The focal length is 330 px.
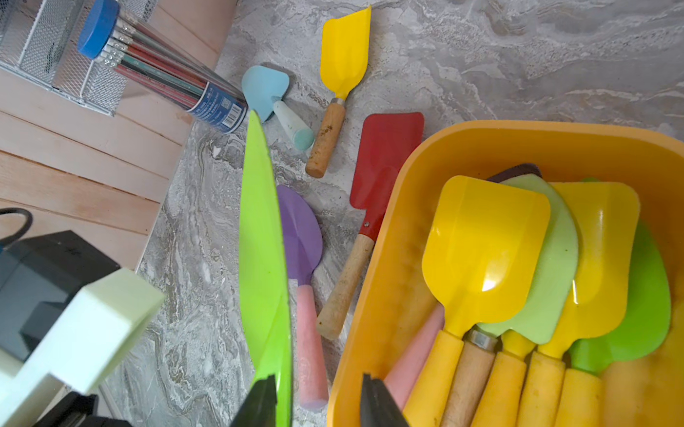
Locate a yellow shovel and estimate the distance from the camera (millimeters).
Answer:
(344, 47), 378 millimeters

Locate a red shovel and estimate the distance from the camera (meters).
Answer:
(388, 160), 0.315 meters

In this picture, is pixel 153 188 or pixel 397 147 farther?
pixel 153 188

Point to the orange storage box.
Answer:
(580, 128)

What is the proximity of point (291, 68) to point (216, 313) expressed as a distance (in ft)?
1.070

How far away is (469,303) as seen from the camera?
22.7 cm

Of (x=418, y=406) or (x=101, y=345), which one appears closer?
(x=101, y=345)

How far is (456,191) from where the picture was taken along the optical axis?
22.9 cm

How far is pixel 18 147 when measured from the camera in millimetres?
458

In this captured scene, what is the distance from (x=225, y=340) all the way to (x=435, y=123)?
33.0 centimetres

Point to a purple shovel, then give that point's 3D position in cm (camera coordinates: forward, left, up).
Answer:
[302,235], at (36.0, 4.5, -2.3)

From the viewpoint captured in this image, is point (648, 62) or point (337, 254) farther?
point (337, 254)

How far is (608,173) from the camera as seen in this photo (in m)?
0.206

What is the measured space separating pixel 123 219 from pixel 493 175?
0.628m

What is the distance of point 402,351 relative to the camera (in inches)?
9.81

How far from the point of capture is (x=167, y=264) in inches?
19.73

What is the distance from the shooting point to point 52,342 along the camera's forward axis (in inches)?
3.54

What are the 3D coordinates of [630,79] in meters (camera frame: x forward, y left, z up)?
(0.241, -0.200, 0.087)

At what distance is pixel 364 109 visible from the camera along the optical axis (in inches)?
14.32

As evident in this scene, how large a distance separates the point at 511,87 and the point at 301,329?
271mm

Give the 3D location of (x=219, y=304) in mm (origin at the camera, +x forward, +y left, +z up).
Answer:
(415, 160, -110)
